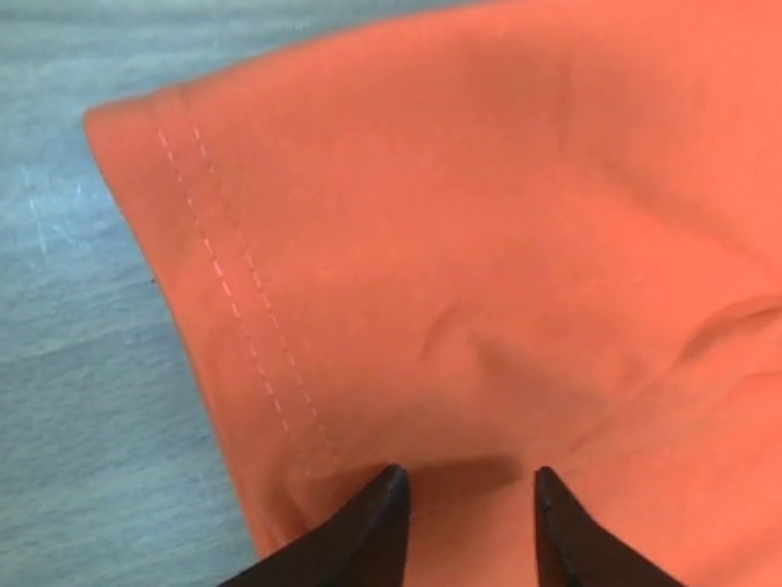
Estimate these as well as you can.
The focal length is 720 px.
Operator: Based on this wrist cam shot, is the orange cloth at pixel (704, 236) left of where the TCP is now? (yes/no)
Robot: No.
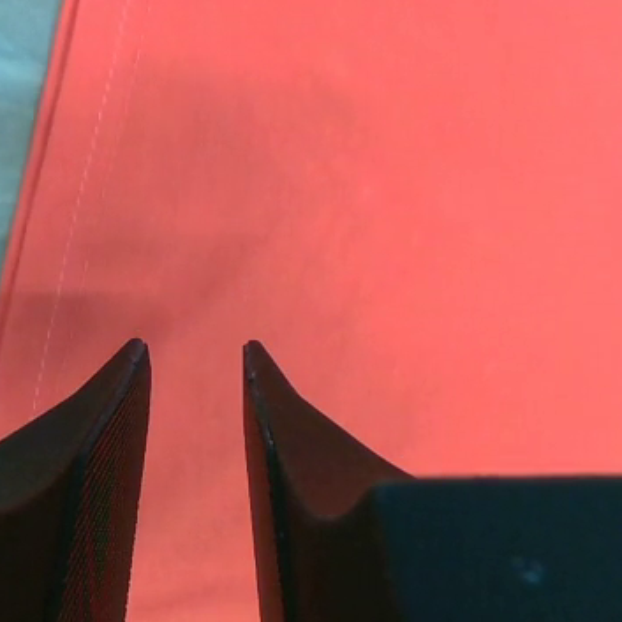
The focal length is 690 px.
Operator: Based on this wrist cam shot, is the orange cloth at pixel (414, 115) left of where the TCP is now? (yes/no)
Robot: No.
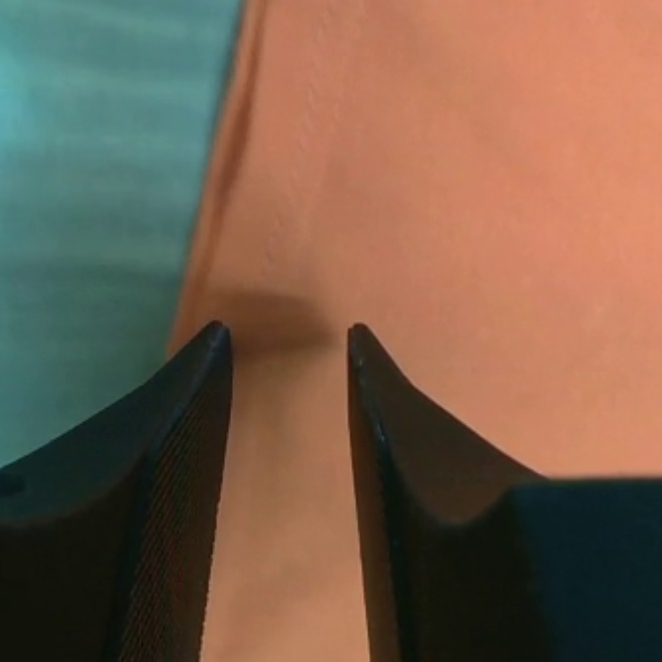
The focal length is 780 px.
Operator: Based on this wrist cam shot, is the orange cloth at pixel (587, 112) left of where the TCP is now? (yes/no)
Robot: No.
